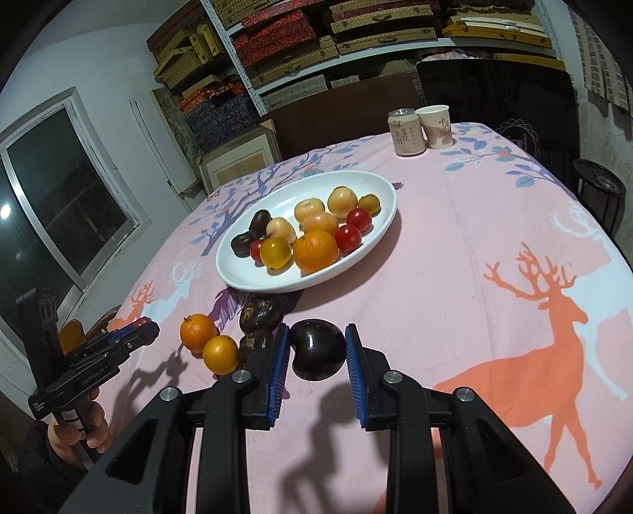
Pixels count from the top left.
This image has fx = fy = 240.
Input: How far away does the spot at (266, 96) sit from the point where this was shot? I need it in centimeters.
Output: about 116.3 centimeters
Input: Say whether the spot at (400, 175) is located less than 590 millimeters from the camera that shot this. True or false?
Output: true
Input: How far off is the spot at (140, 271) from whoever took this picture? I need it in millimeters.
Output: about 1165 millimeters
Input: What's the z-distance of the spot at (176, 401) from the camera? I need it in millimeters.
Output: about 60 millimeters
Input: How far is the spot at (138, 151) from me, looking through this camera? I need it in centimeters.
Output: about 108.6 centimeters
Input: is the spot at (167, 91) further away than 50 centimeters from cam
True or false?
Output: true
